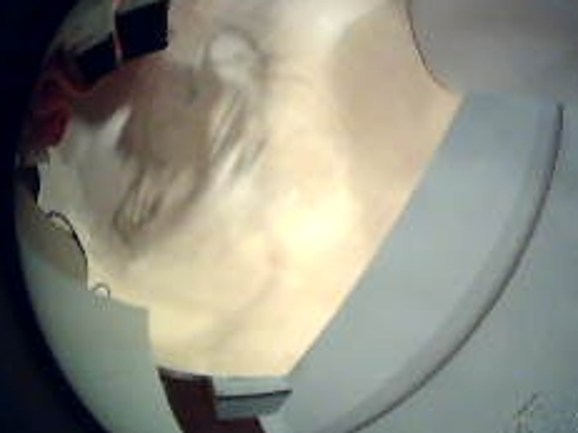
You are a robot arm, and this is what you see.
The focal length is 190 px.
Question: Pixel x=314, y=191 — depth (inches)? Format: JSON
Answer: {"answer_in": 7}

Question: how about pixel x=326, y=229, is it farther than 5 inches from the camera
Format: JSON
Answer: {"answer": true}

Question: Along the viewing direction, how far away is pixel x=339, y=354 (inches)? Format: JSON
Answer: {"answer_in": 28}

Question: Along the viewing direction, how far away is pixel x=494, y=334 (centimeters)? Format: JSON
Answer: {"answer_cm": 27}

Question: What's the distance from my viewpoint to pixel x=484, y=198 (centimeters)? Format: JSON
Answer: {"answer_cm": 38}

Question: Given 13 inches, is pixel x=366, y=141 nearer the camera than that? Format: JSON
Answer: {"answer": true}

